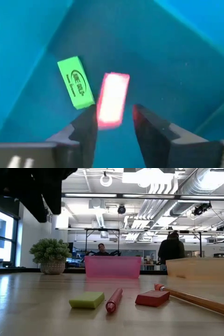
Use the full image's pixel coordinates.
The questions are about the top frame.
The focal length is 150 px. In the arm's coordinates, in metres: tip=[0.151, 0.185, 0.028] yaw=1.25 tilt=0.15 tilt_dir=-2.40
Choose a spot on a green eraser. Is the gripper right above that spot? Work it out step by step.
Green eraser: pixel (75, 83)
Going straight down, the gripper lands at: (117, 110)
Error right in the image ≈ -0.040 m
Error up in the image ≈ 0.010 m
Image right, in the arm's axes = (cos(yaw), sin(yaw)) = (cos(1.25), sin(1.25)) = (0.315, 0.949)
Image up, in the arm's axes = (-sin(yaw), cos(yaw)) = (-0.949, 0.315)
Move = error right × image right + error up × image up = -0.040 × (0.315, 0.949) + 0.010 × (-0.949, 0.315) = (-0.022, -0.035) m
New position = tip + move = (0.151, 0.185) + (-0.022, -0.035) = (0.129, 0.150) m
Length of the move = √((-0.022)² + (-0.035)²) = 0.041 m
Lined up (within 0.02 m)? 0.041 ≥ 0.02, so no
